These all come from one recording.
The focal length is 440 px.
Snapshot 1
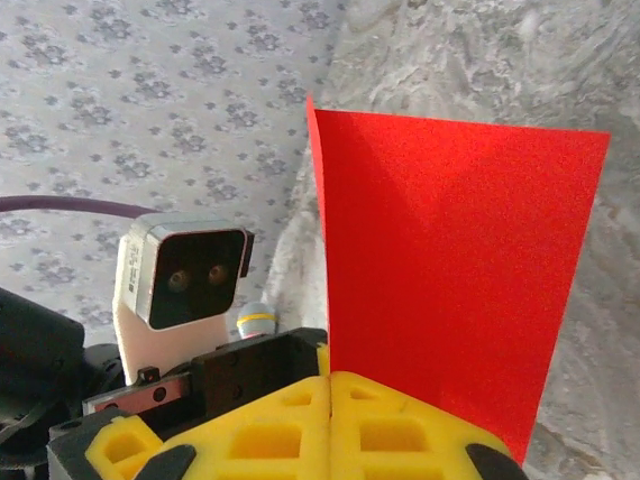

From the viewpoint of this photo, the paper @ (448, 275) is 4 inches away.
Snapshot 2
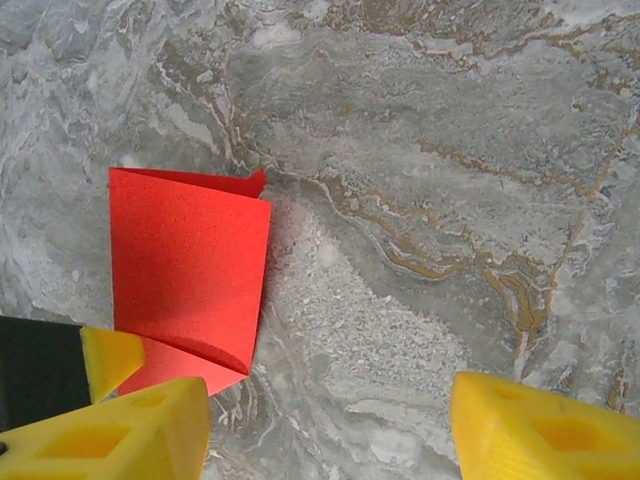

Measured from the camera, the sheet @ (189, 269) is 9 inches away.
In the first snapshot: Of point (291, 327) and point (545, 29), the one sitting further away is point (291, 327).
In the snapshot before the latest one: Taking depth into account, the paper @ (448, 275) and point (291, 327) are 19 inches apart.
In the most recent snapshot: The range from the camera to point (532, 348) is 6 inches.
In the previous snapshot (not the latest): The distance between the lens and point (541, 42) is 11 inches.
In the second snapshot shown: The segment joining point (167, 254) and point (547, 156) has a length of 7 inches.
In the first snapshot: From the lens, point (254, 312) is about 23 inches away.
